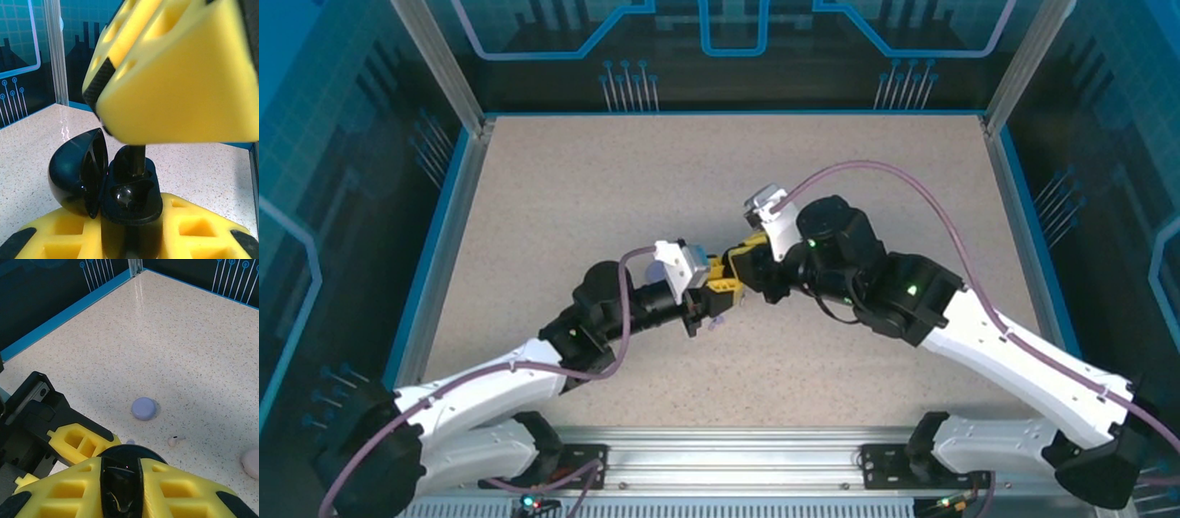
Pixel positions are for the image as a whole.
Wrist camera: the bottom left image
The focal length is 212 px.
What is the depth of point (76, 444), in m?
0.13
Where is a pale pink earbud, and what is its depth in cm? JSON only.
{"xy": [175, 442], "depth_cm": 38.8}
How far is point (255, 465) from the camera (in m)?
0.33
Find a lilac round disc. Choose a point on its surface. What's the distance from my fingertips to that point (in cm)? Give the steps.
Where the fingertips would meet: pixel (121, 469), depth ≈ 9.3 cm
Lilac round disc: pixel (143, 408), depth ≈ 42.6 cm
Ahead = object depth - fingertip depth = 42.6 - 9.3 = 33.3 cm
Right of the fingertips ≈ 4.9 cm
Down from the fingertips ≈ 0.2 cm
Straight-line distance = √(ahead² + right² + down²) = √(33.3² + 4.9² + 0.2²) = 33.7 cm
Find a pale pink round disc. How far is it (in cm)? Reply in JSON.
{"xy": [258, 464], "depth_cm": 33.3}
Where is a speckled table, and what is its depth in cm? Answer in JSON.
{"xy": [204, 356], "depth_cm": 49.6}
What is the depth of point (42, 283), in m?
0.64
